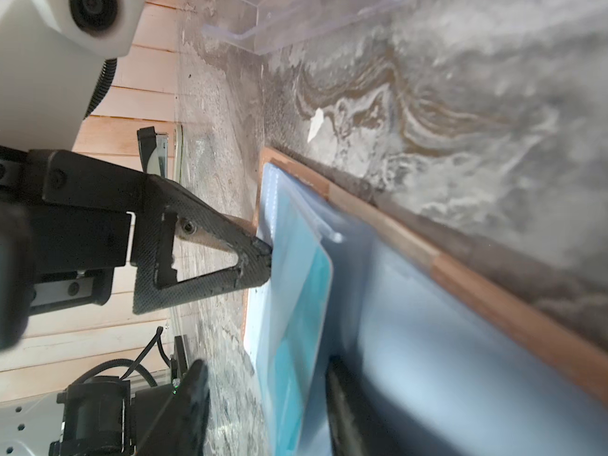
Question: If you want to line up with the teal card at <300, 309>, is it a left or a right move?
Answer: Right.

